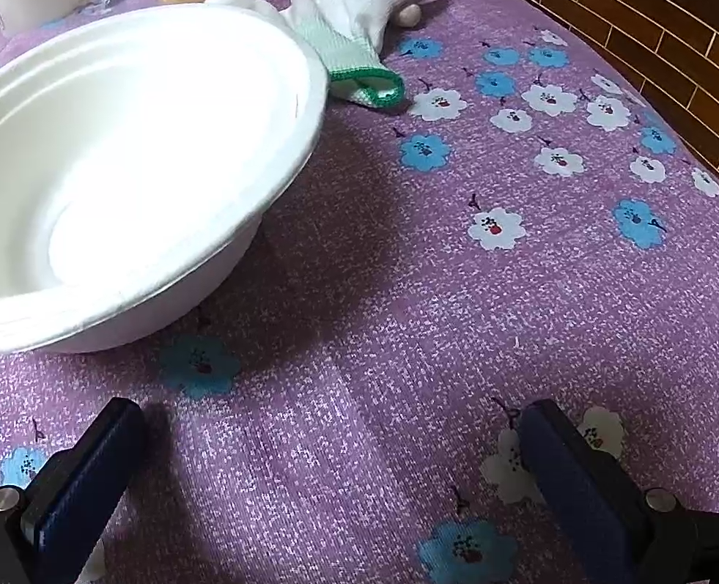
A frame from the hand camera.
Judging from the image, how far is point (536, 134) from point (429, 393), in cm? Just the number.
12
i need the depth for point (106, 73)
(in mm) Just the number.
143
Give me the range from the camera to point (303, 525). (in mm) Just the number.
98
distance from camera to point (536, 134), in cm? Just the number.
18
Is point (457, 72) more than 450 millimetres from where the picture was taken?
no
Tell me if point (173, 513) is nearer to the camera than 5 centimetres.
no
